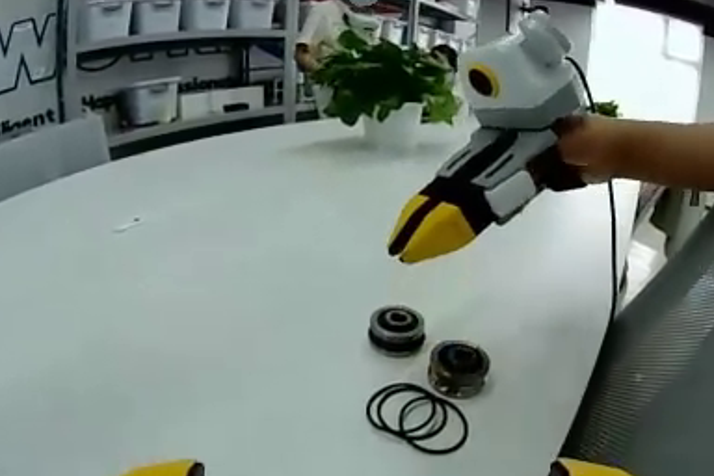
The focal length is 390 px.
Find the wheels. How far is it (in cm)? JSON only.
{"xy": [396, 326], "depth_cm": 28.8}
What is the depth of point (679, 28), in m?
3.391
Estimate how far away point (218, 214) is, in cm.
52.0
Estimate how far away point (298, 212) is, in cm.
53.4
